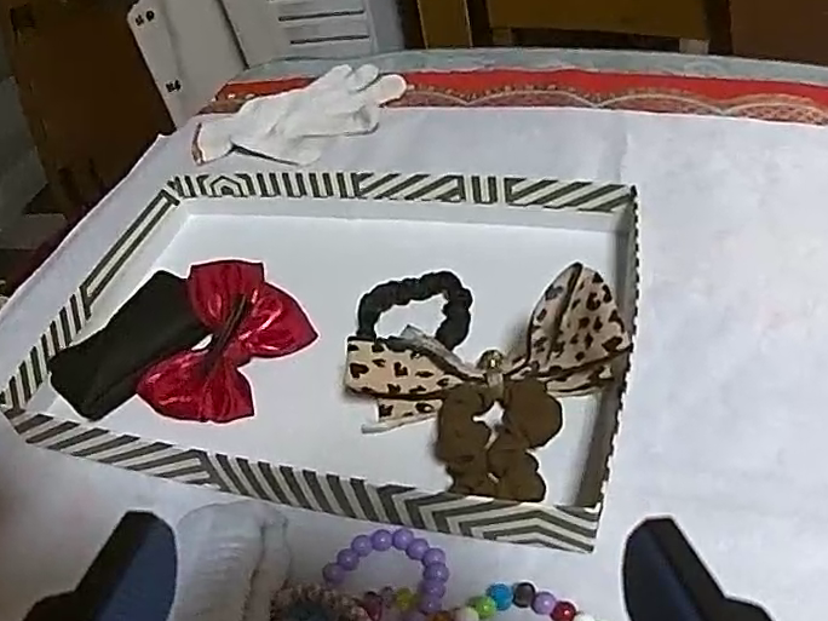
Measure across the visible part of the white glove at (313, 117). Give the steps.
Real span ≈ 19.5 cm
Edges: (196, 162), (405, 83)
Apparent span = √((405 − 196)² + (162 − 83)²) = 223 px
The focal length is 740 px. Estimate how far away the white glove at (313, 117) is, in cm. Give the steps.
Distance from the camera = focal length × real span ÷ apparent span = 740 × 19.5 ÷ 223 = 64.7 cm
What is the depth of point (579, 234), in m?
0.452
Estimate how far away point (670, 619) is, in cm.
9.3
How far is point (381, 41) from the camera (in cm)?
126.6
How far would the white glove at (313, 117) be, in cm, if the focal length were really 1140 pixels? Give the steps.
Distance from the camera = focal length × real span ÷ apparent span = 1140 × 19.5 ÷ 223 = 99.7 cm
